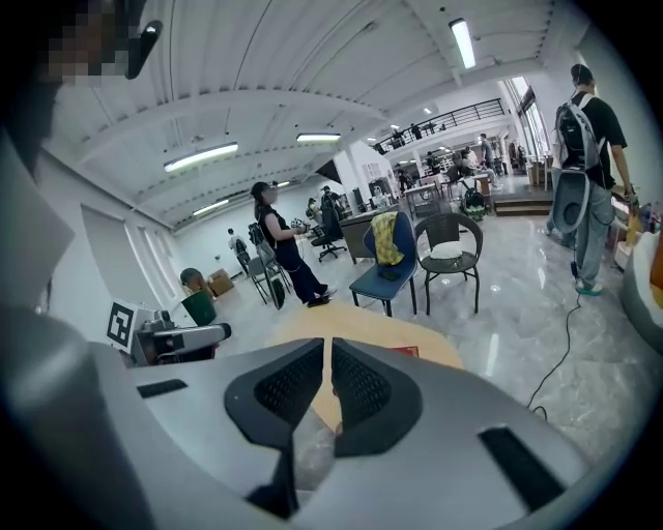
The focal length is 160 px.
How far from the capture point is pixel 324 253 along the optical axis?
136.88 inches

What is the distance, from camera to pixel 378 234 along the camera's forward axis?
1.171 m

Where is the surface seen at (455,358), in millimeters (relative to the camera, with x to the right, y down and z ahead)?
(416, 323, 392)

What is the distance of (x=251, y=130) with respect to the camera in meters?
2.140

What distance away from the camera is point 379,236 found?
1.166m

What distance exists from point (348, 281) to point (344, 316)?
4.372 ft

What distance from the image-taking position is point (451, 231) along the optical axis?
108.1 cm

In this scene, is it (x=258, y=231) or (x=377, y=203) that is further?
(x=377, y=203)

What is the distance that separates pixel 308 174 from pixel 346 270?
179.51 inches

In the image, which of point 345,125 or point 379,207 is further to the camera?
point 345,125

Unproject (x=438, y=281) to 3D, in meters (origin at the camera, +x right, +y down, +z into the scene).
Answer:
(1.101, 0.188, 1.411)

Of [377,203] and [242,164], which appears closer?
[377,203]

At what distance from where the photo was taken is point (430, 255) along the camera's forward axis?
1180mm

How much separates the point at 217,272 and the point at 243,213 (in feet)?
7.282

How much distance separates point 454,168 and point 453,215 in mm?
3333

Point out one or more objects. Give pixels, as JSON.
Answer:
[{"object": "book", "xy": [408, 351]}]

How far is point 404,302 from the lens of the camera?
1.356 m

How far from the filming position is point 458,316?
965mm
